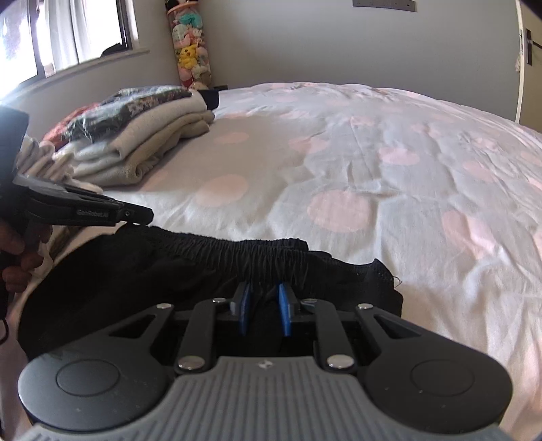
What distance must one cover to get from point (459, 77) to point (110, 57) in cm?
229.7

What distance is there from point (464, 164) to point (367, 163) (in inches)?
7.23

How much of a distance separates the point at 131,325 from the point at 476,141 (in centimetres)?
63.1

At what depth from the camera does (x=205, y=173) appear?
363mm

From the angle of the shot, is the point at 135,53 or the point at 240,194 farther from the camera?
the point at 135,53

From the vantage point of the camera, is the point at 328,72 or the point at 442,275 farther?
the point at 328,72

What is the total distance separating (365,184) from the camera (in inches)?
11.62

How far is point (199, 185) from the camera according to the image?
339mm

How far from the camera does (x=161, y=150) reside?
0.423 metres

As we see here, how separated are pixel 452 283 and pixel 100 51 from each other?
2.164 meters

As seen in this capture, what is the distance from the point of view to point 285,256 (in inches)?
5.59

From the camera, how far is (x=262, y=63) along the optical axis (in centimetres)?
161.5

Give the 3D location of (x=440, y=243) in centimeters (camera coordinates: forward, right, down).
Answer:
(20.5, 16.9, 1.4)

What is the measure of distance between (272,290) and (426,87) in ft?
5.814

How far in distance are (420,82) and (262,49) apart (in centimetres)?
114.4

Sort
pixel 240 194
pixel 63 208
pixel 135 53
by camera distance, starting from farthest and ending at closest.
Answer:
pixel 135 53, pixel 240 194, pixel 63 208

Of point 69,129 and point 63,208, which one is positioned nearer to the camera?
point 63,208

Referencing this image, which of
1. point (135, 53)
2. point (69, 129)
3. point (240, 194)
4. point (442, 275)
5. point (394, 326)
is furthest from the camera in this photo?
point (135, 53)

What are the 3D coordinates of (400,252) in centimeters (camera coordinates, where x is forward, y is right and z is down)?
(20.6, 12.0, 2.2)

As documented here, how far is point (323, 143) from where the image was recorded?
0.404 m

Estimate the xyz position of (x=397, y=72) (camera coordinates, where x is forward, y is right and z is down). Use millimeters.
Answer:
(1262, 852, -1014)

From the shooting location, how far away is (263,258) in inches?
5.60

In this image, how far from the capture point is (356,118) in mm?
503
